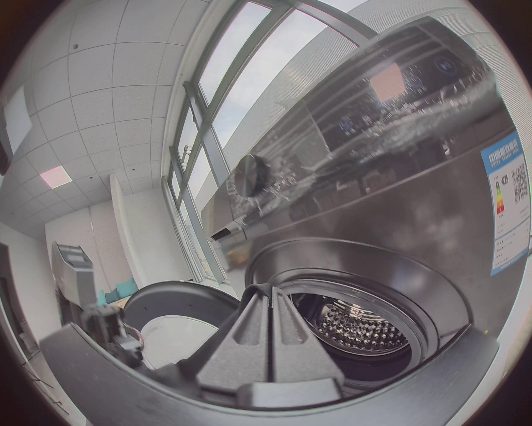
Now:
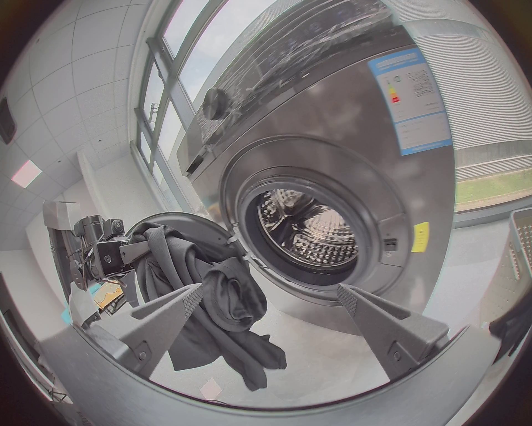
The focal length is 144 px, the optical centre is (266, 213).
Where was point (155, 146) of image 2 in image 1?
[184, 186]
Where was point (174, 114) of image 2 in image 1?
[205, 159]
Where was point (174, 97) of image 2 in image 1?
[206, 143]
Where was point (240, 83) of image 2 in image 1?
[291, 156]
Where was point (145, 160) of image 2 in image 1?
[173, 196]
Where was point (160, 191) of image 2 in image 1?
[184, 228]
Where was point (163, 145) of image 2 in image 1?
[192, 185]
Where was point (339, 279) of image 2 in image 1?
[377, 375]
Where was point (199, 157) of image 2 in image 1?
[227, 230]
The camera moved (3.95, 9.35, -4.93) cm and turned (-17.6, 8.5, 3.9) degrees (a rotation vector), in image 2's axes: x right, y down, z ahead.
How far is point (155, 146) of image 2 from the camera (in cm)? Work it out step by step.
Match in image 1: (184, 186)
Lens distortion: too large to triangulate
Depth ≈ 203.9 cm
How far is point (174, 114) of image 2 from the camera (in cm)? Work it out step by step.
Match in image 1: (205, 159)
Lens distortion: too large to triangulate
Depth ≈ 138.3 cm
